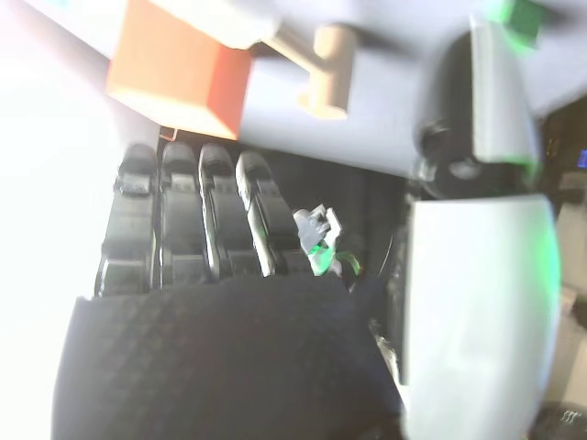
Q: Depth of the spot at pixel (x=119, y=66) from the viewer in cm?
A: 26.0 cm
Q: Depth check: is the spot at pixel (x=145, y=60) in front of the spot at pixel (x=238, y=82) from the camera's point of view?
A: yes
Q: distance from the spot at pixel (x=119, y=66) to the spot at pixel (x=238, y=82) in cm?
A: 11.4 cm
